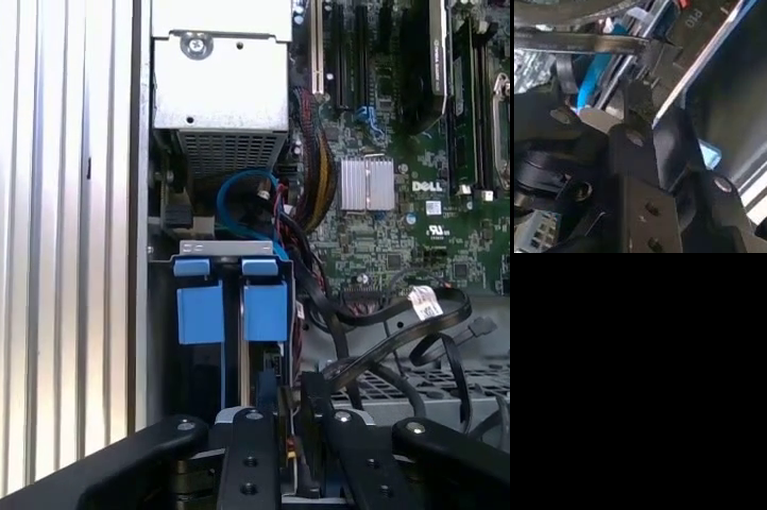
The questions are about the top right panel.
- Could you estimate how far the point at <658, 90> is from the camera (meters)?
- 0.193 m
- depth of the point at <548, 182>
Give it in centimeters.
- 11.4 cm
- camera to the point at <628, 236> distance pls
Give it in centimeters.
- 8.3 cm
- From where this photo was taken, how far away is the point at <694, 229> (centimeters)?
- 11.4 cm
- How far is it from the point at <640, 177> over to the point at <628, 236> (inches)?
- 1.0 in
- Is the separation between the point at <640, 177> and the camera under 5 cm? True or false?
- false
